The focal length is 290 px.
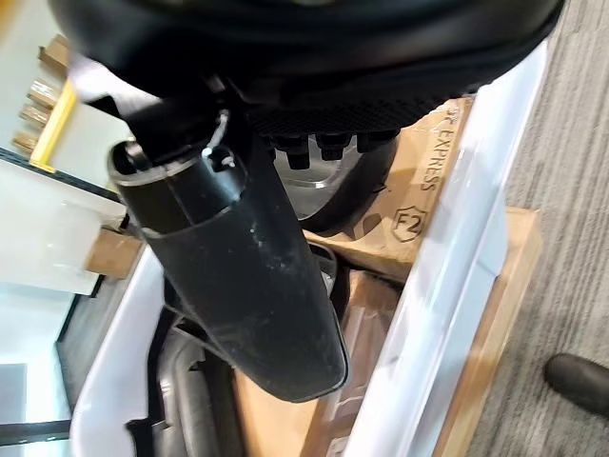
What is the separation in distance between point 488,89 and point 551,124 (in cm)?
59.6

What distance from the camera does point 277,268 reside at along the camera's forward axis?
0.200ft

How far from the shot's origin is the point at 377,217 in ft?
0.72

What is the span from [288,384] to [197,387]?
27.4 centimetres

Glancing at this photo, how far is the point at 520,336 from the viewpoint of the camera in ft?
1.59

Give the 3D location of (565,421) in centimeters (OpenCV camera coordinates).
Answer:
(39.3, 27.6, 42.0)

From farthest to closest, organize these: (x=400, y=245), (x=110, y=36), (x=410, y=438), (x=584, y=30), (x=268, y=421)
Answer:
(x=584, y=30), (x=268, y=421), (x=400, y=245), (x=410, y=438), (x=110, y=36)

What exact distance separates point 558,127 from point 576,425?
52.2 centimetres

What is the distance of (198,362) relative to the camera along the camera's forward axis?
0.32 metres

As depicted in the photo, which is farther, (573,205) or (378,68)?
(573,205)

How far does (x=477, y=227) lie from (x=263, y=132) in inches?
4.41

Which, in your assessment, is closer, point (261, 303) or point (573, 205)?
point (261, 303)

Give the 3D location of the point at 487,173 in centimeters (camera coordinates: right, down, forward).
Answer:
(8.5, -2.9, 13.3)

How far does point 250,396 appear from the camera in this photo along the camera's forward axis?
287 millimetres

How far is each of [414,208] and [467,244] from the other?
0.08 m

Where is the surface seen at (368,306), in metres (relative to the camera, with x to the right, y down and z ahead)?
(0.058, 0.061, 0.252)

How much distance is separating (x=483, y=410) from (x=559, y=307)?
213 mm

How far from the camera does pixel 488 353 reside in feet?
1.19

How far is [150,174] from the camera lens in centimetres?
5.0

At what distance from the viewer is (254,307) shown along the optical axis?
62 mm

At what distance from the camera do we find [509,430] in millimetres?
454

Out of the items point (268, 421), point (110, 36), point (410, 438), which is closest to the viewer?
point (110, 36)

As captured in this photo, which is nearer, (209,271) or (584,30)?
(209,271)
